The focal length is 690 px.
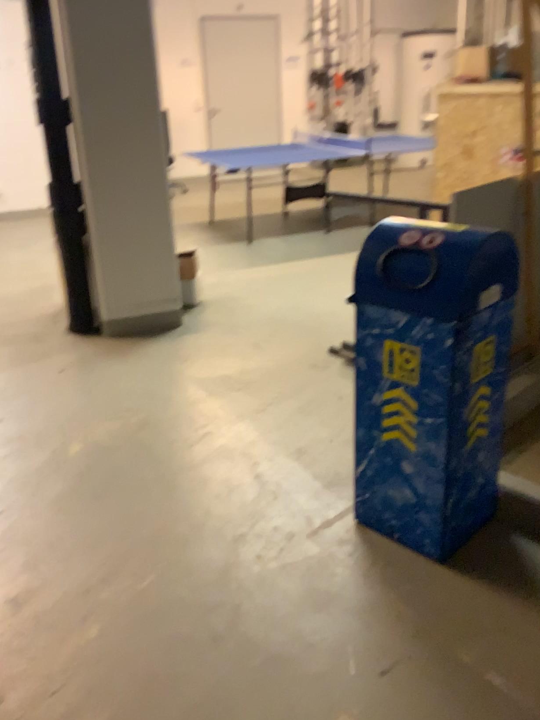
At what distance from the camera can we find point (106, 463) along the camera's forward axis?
9.92ft

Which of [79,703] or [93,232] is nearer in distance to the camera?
[79,703]

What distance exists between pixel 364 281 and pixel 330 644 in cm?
108

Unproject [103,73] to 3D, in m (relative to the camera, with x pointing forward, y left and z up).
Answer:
(3.84, 0.94, 1.61)

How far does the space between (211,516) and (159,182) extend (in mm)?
2335

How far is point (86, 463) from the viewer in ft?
9.95

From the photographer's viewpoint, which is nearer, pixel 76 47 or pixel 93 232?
pixel 76 47

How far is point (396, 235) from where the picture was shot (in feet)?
7.00

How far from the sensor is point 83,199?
13.3 ft

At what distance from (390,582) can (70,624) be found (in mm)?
1005

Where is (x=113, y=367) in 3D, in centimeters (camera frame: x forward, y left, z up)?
(401, 91, -4)

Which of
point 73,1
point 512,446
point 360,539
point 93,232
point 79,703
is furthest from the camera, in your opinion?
point 93,232

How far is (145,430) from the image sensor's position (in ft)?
10.8

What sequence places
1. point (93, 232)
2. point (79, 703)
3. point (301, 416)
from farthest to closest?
1. point (93, 232)
2. point (301, 416)
3. point (79, 703)

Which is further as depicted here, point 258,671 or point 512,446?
point 512,446

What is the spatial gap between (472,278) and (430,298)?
0.15 meters

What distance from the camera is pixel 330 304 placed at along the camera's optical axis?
194 inches

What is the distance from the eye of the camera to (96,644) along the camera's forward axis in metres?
2.07

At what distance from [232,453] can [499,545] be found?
46.5 inches

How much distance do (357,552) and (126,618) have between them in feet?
2.58

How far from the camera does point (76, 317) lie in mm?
4413

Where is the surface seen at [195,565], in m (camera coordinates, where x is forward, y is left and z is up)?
(2.37, 0.25, -0.69)

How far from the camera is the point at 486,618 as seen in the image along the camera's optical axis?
2.09 meters
